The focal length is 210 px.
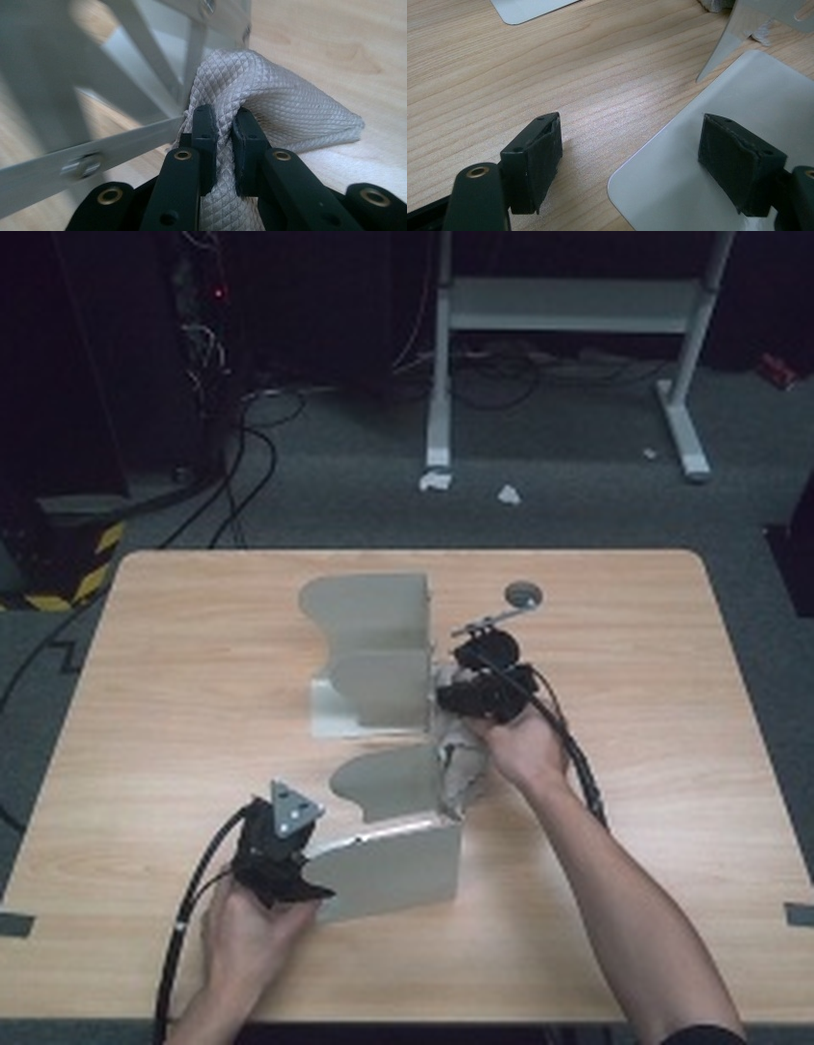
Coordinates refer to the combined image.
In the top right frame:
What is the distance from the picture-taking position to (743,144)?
0.224 ft

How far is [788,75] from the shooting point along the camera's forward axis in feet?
0.434

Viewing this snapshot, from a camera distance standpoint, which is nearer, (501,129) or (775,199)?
(775,199)

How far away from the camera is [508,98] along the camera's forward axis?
0.122 metres

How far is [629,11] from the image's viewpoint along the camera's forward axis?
161 millimetres

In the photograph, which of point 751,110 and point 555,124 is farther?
point 751,110

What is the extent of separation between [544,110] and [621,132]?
0.045m

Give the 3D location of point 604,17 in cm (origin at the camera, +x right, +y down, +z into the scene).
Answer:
(-0.5, -7.4, 15.7)

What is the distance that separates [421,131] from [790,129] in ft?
0.659

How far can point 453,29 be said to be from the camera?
148 mm

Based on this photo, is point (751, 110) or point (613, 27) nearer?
point (751, 110)

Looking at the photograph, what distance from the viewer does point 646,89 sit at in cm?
12.6

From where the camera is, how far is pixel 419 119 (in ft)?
0.374

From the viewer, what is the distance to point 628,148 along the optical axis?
4.27 inches

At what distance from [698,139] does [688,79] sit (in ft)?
0.133

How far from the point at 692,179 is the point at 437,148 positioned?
5.13 inches

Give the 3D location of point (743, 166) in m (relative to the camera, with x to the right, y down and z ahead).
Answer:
(0.043, 0.016, 0.067)
